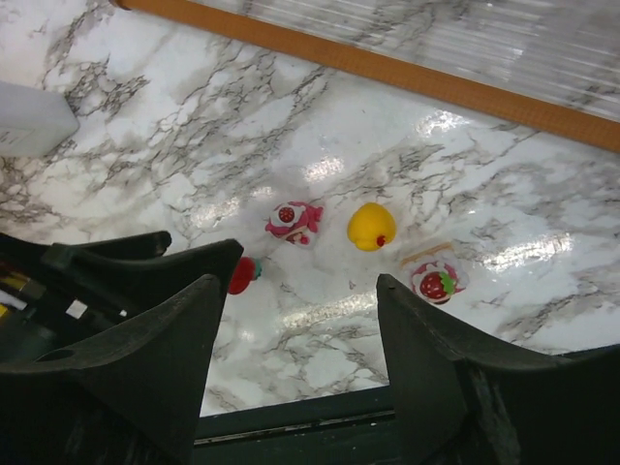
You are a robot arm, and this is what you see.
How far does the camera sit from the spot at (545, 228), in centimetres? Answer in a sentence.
The spot at (545, 228) sits about 32.2 cm away.
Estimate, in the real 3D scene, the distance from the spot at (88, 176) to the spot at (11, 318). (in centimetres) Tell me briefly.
Somewhere around 29.6 cm.
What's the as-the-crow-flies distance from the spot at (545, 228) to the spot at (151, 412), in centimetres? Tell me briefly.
Close to 33.7 cm.
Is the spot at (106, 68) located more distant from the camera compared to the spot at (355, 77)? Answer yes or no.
Yes.
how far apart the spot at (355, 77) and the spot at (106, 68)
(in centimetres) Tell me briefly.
~27.7 cm
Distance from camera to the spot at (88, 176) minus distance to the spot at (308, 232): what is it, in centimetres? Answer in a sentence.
That's about 8.2 cm.
